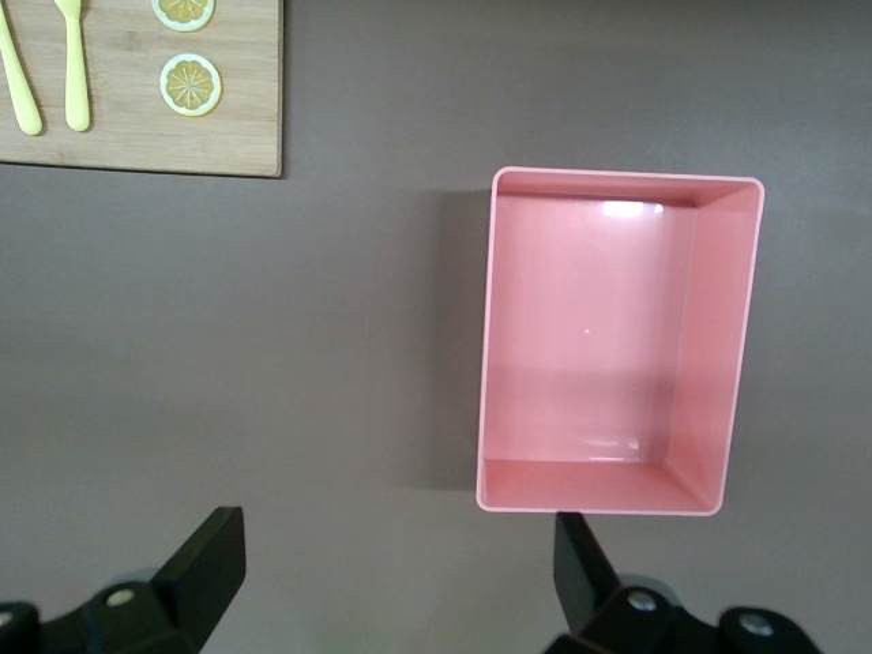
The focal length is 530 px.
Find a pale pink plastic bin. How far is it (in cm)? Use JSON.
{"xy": [617, 342], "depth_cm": 57.8}
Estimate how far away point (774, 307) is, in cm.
57.2
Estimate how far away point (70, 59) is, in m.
0.511
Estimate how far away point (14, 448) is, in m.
0.590
